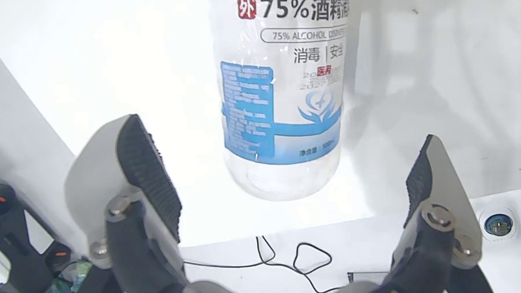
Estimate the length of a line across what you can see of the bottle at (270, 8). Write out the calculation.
Real size ≈ 5.7 cm
Endpoints: (209, 8), (349, 8)
Size in pixels = 349 − 209 = 140 px
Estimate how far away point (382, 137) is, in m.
0.187
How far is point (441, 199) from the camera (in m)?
0.091
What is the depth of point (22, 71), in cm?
21.3
